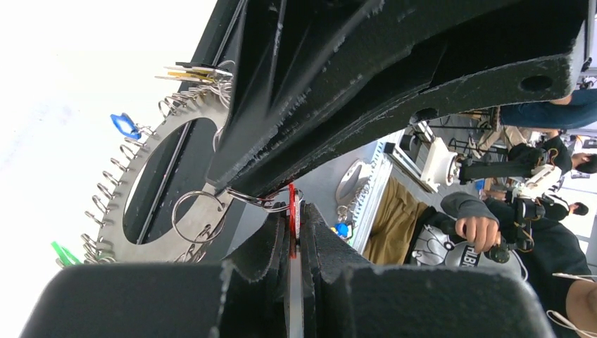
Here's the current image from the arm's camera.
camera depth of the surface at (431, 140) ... 931 millimetres
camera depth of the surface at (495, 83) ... 95 millimetres
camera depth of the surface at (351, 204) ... 704 millimetres
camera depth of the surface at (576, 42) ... 81 millimetres
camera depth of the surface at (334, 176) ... 638 millimetres
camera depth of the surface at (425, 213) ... 1079 millimetres
